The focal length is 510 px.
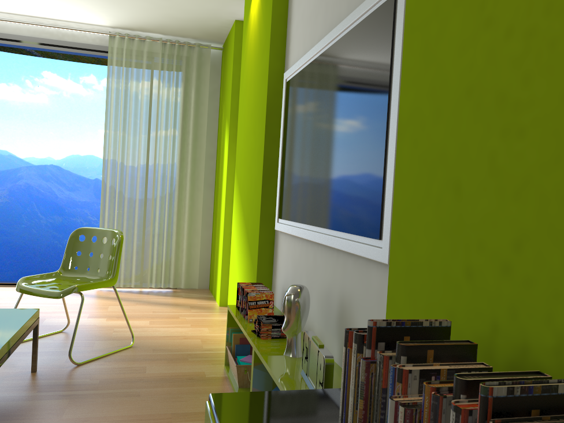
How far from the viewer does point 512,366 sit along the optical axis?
3.05 feet

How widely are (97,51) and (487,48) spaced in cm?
499

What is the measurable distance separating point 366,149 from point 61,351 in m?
2.43

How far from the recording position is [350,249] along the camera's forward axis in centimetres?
190

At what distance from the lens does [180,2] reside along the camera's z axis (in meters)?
4.35

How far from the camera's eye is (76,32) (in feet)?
17.0

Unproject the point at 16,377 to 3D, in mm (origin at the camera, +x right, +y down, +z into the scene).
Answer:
(-1410, 880, 2736)

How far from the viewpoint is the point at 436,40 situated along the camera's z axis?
1.25 m

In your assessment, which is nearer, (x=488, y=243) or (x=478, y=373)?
(x=478, y=373)

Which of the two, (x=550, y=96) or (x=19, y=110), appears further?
(x=19, y=110)

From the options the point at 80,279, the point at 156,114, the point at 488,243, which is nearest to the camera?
the point at 488,243

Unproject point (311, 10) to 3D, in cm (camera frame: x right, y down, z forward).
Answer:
(15, -105, 268)

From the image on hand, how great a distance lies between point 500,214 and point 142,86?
190 inches

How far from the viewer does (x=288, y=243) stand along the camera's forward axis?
2887 mm

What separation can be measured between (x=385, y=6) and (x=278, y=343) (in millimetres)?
1452

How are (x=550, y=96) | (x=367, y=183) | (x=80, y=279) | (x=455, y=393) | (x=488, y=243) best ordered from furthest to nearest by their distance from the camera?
(x=80, y=279) → (x=367, y=183) → (x=488, y=243) → (x=550, y=96) → (x=455, y=393)

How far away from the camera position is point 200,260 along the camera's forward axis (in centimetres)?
558

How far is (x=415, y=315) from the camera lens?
1.28 m

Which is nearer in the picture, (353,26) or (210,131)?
(353,26)

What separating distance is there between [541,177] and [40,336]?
3428 millimetres

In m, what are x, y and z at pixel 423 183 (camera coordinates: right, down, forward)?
(0.35, -0.07, 1.27)

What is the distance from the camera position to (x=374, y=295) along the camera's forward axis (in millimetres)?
1749

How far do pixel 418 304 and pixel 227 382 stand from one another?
1.84m
